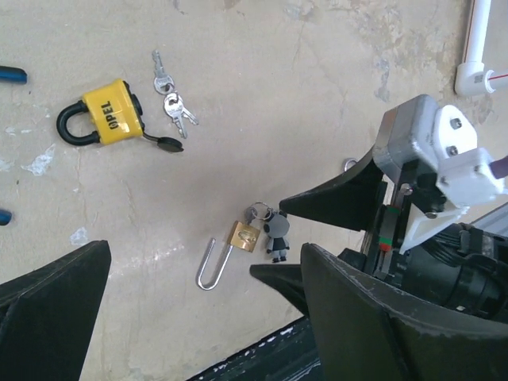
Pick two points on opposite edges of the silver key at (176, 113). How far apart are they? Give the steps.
Actual size ≈ 4.1 cm
Edge pixels: (167, 94), (187, 133)
Apparent size = √((187 - 167)² + (133 - 94)²) = 44 px
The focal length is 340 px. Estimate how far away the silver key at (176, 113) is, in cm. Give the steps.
Depth = focal length × actual size / apparent size = 340 × 4.1 / 44 = 31.7 cm
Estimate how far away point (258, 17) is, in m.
0.362
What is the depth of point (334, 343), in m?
0.105
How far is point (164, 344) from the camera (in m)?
0.340
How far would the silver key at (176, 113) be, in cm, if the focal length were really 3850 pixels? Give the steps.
Depth = focal length × actual size / apparent size = 3850 × 4.1 / 44 = 358.7 cm
